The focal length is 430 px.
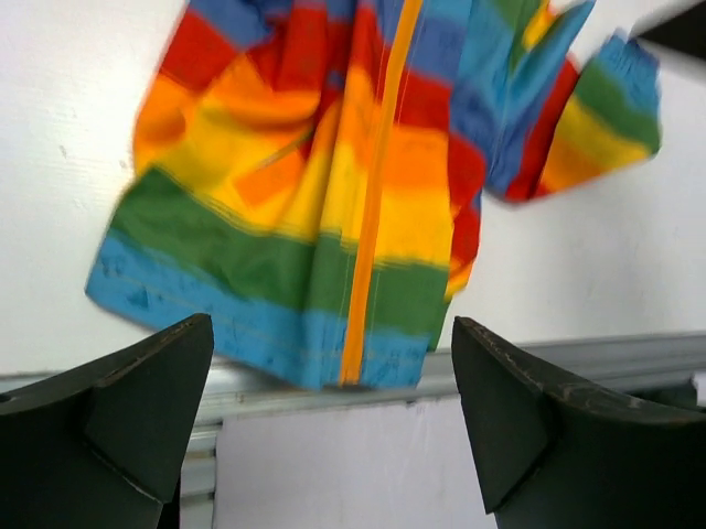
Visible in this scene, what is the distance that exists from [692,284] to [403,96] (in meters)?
0.48

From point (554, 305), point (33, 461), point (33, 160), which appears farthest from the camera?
point (554, 305)

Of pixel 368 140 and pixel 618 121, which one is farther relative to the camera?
pixel 618 121

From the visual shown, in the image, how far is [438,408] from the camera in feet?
1.25

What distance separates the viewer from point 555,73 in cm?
43.5

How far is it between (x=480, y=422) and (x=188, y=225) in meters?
0.24

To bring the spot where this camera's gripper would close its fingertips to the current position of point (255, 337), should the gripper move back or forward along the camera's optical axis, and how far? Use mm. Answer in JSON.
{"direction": "forward", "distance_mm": 149}

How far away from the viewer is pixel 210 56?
0.30m

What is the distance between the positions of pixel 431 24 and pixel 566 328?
328mm

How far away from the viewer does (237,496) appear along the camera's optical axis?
309 mm

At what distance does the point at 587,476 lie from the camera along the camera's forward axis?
0.06m

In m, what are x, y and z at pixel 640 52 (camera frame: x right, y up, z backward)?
(0.348, 0.255, -0.505)

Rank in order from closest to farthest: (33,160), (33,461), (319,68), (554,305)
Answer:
(33,461) < (33,160) < (319,68) < (554,305)

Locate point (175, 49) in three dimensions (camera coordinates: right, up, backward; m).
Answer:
(-0.115, 0.150, -0.292)

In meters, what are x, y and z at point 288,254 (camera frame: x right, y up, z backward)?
(-0.039, 0.010, -0.301)

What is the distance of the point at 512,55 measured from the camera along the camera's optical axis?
15.90 inches

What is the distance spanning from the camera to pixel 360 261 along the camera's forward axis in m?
0.30

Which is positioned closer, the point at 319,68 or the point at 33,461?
the point at 33,461

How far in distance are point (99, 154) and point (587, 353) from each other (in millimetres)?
494

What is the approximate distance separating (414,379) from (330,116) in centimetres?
20.6

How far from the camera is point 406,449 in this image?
366 mm

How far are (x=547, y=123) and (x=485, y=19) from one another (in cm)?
12.8

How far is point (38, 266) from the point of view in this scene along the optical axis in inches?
10.33

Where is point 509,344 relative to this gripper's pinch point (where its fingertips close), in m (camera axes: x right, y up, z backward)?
(0.046, -0.002, 0.042)

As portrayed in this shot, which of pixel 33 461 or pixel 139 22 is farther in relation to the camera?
pixel 139 22

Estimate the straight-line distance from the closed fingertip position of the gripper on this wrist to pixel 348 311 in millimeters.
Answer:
146

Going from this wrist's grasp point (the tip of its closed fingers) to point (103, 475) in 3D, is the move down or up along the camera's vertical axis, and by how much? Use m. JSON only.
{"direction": "down", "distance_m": 0.024}
